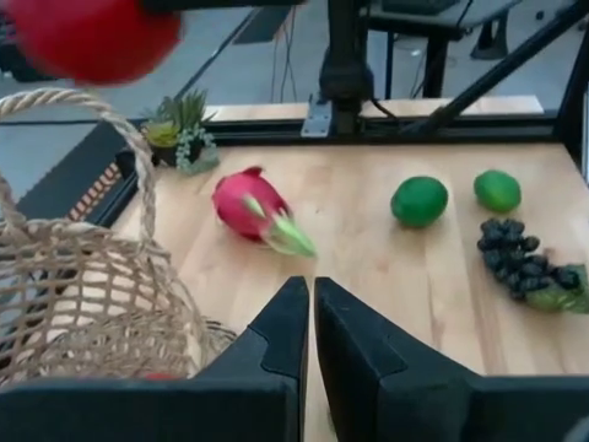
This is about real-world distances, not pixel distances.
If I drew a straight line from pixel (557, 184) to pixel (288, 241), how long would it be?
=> 0.414 metres.
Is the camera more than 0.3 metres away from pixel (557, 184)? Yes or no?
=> Yes.
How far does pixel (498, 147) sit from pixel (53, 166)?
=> 2.725 metres.
